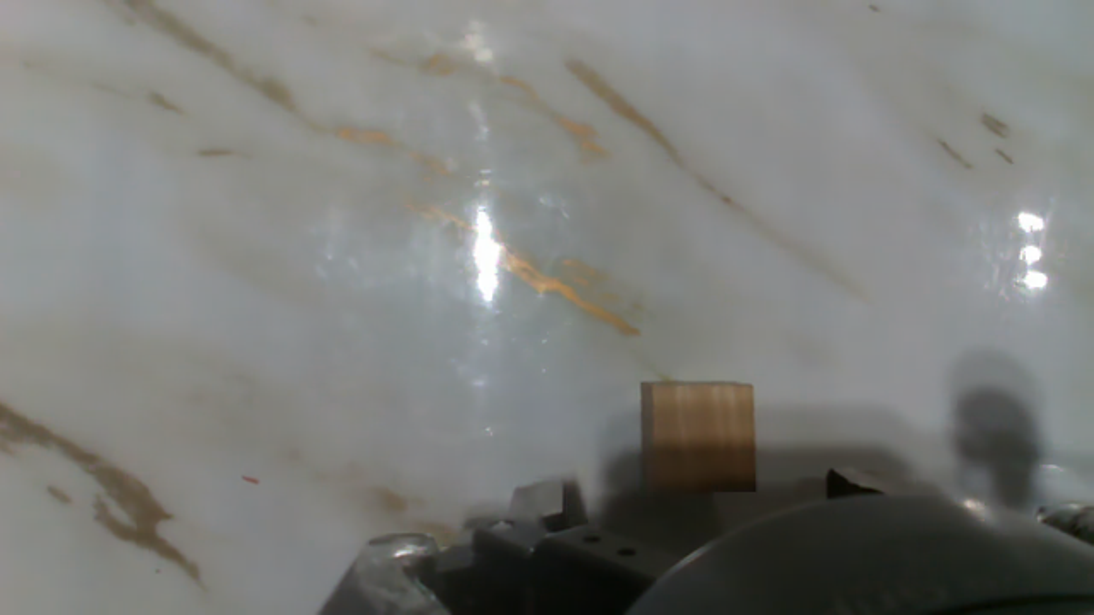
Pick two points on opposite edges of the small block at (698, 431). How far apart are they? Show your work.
True size ~ 3.1 cm
Endpoints: (698, 383), (698, 492)
Apparent size = 492 - 383 = 109 px
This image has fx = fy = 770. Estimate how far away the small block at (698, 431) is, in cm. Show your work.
Depth = focal length * true size / apparent size = 770 * 3.1 / 109 = 21.9 cm
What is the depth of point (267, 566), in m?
0.246
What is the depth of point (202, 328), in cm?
25.0
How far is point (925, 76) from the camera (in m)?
0.261
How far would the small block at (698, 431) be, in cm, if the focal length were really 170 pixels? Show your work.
Depth = focal length * true size / apparent size = 170 * 3.1 / 109 = 4.8 cm
